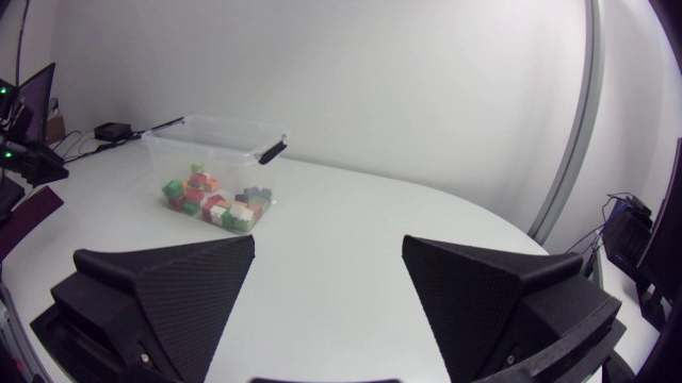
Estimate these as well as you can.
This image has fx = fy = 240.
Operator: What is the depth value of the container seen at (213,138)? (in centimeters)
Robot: 53.9
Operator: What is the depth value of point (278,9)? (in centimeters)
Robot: 60.8
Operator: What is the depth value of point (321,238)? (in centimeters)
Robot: 47.1
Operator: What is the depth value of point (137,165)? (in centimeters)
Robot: 61.9
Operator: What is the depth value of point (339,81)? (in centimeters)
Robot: 68.7
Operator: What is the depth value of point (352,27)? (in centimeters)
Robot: 60.7
